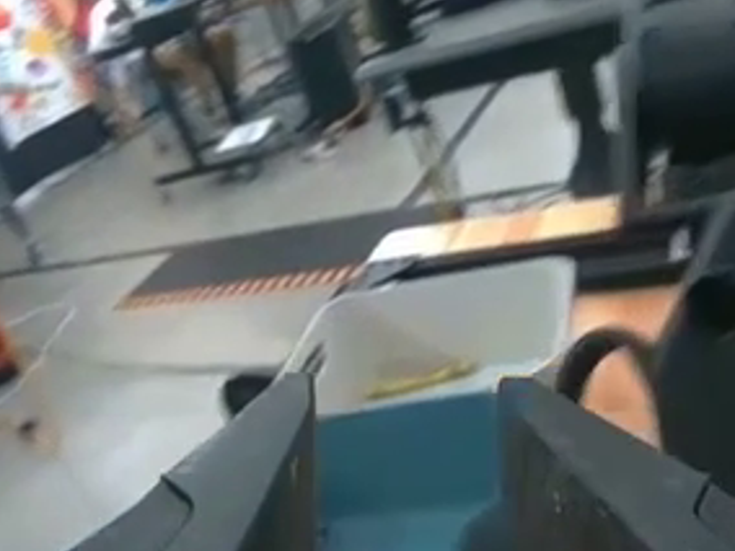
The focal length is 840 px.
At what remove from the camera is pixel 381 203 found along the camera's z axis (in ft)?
11.433

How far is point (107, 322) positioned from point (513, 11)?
106.86 inches

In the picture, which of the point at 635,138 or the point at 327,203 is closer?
the point at 635,138

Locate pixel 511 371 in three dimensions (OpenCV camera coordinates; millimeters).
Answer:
(105, 71, 625)

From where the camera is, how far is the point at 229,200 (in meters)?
4.194

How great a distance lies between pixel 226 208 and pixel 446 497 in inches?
146.37

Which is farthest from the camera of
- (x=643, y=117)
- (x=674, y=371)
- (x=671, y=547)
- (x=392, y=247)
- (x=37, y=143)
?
(x=37, y=143)

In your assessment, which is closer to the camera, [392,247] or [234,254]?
[392,247]

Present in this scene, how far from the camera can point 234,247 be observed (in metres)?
3.628

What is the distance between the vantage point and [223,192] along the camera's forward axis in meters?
4.365

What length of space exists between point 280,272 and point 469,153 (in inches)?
39.84

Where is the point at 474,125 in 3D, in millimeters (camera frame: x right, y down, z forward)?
(492, -697, 3911)

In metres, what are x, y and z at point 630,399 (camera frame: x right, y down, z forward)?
(0.172, 0.081, 0.558)

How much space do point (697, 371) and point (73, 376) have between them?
311.0 cm

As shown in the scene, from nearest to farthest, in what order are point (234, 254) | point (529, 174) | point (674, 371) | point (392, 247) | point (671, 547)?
point (671, 547) → point (674, 371) → point (392, 247) → point (529, 174) → point (234, 254)

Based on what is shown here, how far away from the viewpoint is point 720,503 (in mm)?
72

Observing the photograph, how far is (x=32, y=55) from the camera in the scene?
17.362ft

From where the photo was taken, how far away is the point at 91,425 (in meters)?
2.654

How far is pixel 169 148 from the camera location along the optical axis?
5411 mm

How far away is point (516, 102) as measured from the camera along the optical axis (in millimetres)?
4021

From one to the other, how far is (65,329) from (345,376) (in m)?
3.080

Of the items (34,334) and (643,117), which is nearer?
(643,117)

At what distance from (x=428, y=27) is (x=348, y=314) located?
600 millimetres
